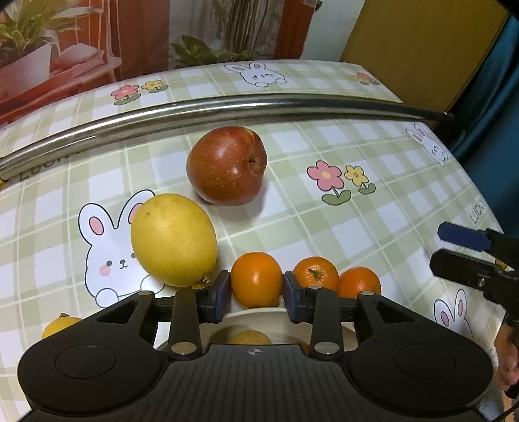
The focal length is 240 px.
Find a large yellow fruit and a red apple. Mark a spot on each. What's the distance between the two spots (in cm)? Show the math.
Large yellow fruit: pixel (174, 240), depth ~ 12.4 cm
Red apple: pixel (227, 166), depth ~ 15.8 cm
Offset across the image ~ 5.3 cm
Depth offset = 15.8 - 12.4 = 3.4 cm
Distance = sqrt(offset across the image**2 + depth offset**2) = sqrt(5.3**2 + 3.4**2) = 6.3 cm
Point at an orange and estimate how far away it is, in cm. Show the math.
Location: (256, 276)
Edges: (254, 252), (258, 308)
Size in pixels = sqrt((258 - 254)**2 + (308 - 252)**2) = 56 px
Physical size ~ 3.4 cm
Distance from the camera = focal length * physical size / size in pixels = 240 * 3.4 / 56 = 14.6 cm
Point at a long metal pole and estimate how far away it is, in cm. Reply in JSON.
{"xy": [227, 104], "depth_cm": 23.1}
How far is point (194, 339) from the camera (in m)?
0.065
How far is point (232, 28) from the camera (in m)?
0.446
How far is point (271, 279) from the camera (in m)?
0.137
